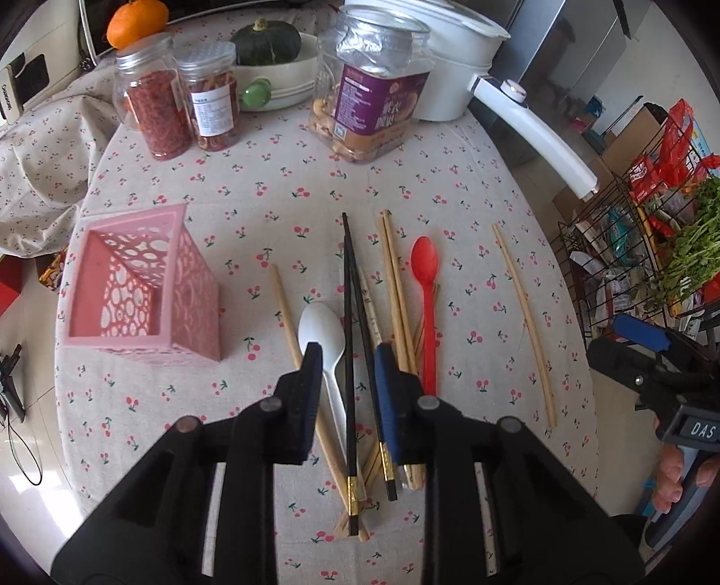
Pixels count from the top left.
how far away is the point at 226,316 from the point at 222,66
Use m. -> Roughly 0.228m.
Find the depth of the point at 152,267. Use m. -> Roughly 0.164m.
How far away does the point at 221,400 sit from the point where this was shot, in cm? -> Roughly 17.8cm.
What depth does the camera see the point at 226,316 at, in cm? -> Roughly 20.4cm.
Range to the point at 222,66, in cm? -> Roughly 17.7cm.
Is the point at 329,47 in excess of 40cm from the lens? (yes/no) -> No.
